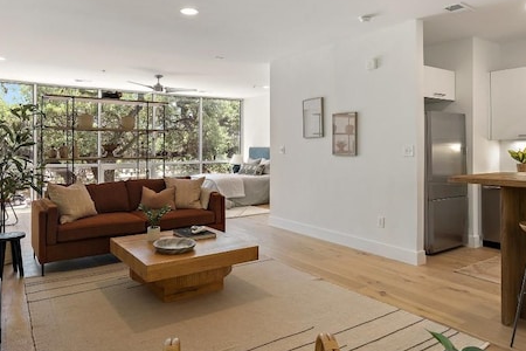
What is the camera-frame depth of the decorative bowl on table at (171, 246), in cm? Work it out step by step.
Edge pixels: (153, 245), (195, 245)
Real size across the view ≈ 34.8 cm
Size in the image = 195 − 153 = 42 px
Focal length ≈ 390 px
Depth = focal length × real size ÷ size in the image = 390 × 34.8 ÷ 42 = 323.1 cm
